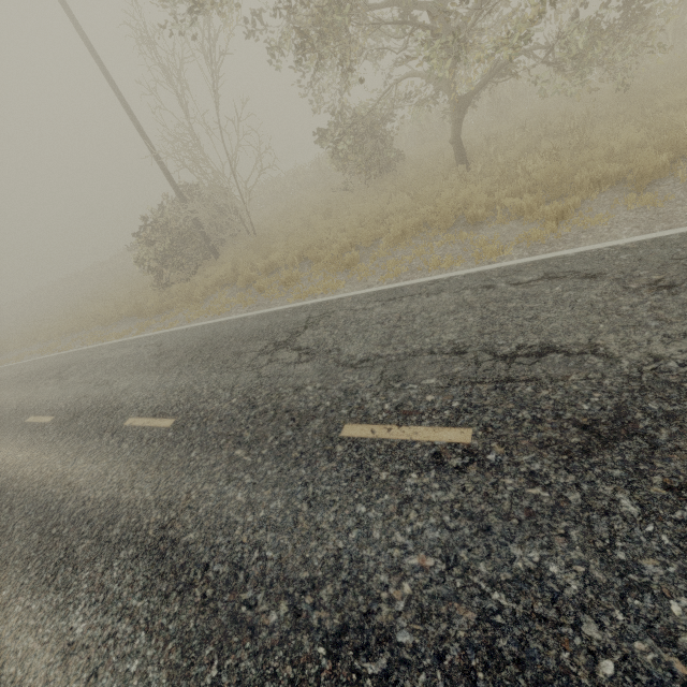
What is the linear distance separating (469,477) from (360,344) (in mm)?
2866

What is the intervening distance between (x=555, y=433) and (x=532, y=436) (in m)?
0.18

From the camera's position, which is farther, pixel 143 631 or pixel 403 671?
pixel 143 631

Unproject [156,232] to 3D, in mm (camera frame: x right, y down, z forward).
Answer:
(-8393, -4978, 15391)

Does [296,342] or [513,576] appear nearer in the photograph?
[513,576]

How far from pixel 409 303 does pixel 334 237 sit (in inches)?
250

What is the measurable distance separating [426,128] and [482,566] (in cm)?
1936

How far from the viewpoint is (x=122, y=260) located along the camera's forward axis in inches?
1170

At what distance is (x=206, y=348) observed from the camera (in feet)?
26.7

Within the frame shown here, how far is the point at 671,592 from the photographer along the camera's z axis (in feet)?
6.74

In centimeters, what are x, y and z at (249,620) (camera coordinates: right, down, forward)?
(-80, 238, 294)

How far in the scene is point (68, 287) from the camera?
34.0 m

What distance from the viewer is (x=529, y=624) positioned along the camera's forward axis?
2201 mm

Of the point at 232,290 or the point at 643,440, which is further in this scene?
the point at 232,290

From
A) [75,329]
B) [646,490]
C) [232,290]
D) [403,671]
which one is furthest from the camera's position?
[75,329]

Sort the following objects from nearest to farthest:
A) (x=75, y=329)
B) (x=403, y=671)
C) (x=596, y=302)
(x=403, y=671) → (x=596, y=302) → (x=75, y=329)

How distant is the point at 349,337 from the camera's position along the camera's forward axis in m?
5.86

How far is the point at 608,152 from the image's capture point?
24.7 ft

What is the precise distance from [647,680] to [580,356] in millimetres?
2575

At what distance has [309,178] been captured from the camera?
77.7 feet

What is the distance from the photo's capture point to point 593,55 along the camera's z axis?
8.72m

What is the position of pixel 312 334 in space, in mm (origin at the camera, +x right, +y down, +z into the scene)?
(-579, -173, 6504)
